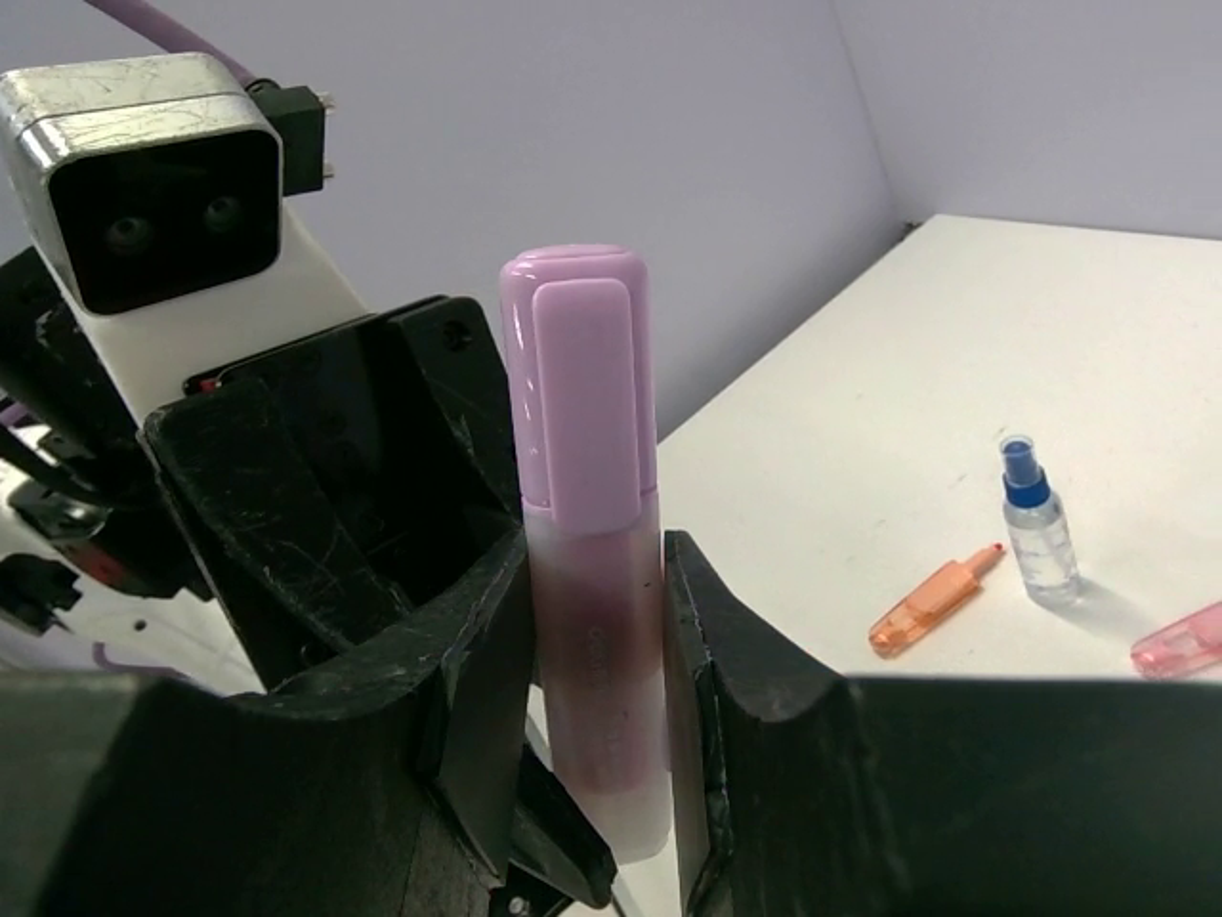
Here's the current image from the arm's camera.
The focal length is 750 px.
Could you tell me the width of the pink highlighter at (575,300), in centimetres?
roughly 2 cm
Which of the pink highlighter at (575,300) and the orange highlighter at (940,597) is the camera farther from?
It's the orange highlighter.
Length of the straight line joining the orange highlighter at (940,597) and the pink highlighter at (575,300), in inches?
They're about 18 in apart.
